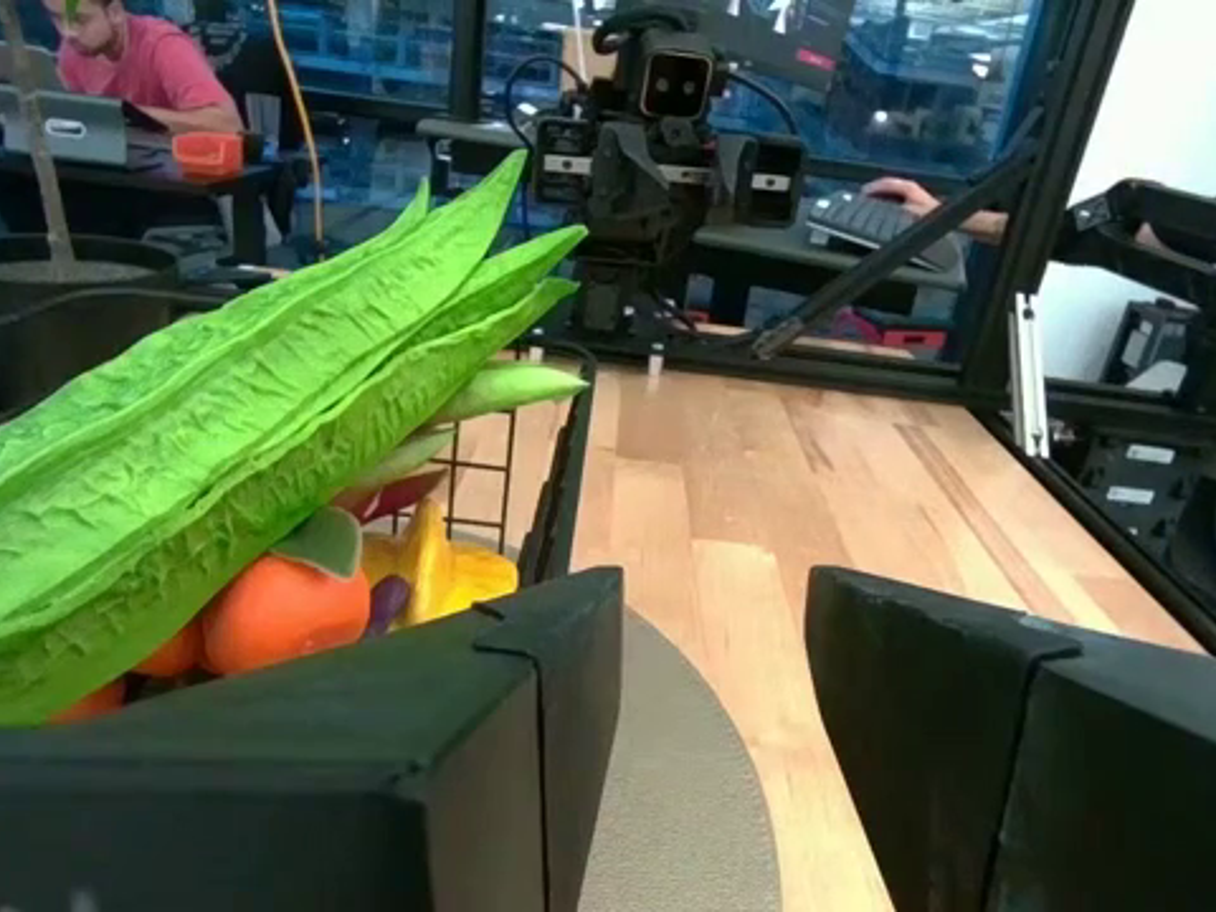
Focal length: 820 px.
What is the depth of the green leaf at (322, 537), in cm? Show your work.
Actual span: about 1.7 cm
Endpoints: (312, 565), (333, 509)
Span in pixels = sqrt((333 - 312)^2 + (565 - 509)^2) = 60 px
Distance = focal length * actual span / span in pixels = 820 * 1.7 / 60 = 23.2 cm
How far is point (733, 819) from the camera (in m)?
0.328
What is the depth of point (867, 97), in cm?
316.6
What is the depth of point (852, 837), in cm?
32.6
